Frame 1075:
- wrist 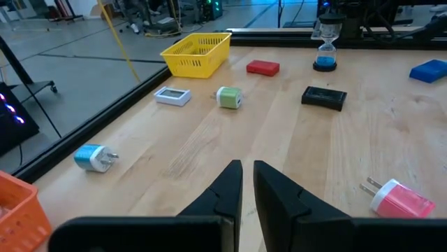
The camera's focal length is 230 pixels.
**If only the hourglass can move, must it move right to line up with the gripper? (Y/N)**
N

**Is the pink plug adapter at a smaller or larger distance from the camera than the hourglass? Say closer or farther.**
closer

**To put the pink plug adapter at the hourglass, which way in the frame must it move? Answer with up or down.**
up

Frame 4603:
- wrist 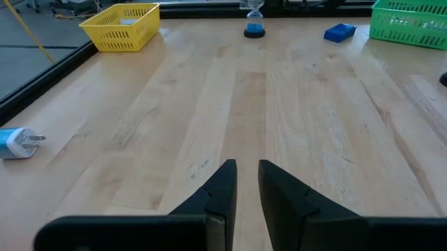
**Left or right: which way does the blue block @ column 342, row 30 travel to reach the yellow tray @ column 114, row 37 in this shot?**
left

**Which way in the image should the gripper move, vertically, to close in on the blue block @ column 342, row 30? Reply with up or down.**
up

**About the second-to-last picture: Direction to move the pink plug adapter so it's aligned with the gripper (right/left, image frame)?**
left

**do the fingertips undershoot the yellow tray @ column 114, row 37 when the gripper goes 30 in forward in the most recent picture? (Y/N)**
N

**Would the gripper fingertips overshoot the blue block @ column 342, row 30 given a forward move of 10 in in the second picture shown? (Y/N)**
N

